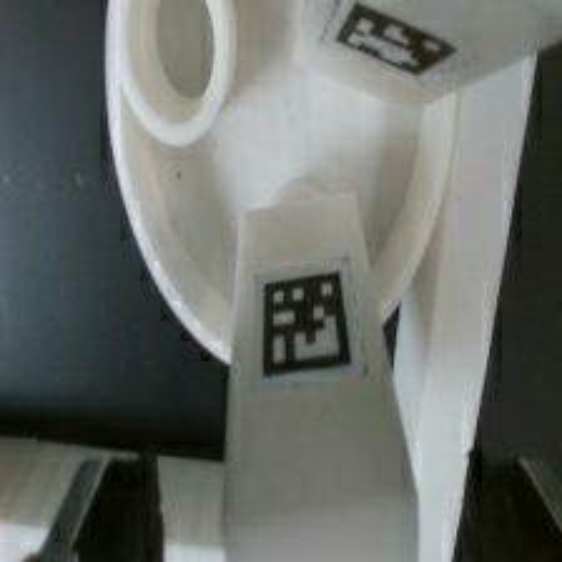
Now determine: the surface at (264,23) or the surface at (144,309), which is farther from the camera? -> surface at (144,309)
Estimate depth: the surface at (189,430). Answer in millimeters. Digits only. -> 173
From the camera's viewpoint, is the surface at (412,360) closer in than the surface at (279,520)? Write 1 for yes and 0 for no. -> 0
